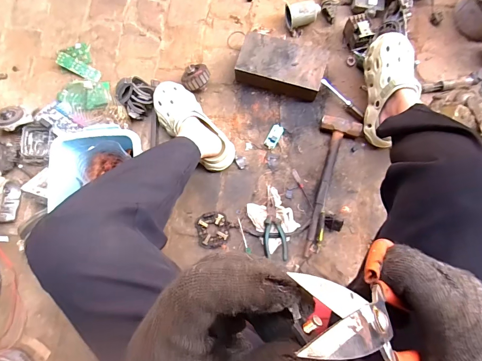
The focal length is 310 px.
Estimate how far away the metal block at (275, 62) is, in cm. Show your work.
Edge pixels: (238, 55), (323, 76)
True size across the view ≈ 22.9 cm
Apparent size = √((323 − 238)² + (76 − 55)²) = 88 px
Distance = focal length × true size ÷ apparent size = 310 × 22.9 ÷ 88 = 80.7 cm
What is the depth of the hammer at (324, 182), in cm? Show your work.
Edge pixels: (326, 115), (308, 258)
True size across the view ≈ 35.6 cm
Apparent size = √((326 − 308)² + (258 − 115)²) = 144 px
Distance = focal length × true size ÷ apparent size = 310 × 35.6 ÷ 144 = 76.6 cm
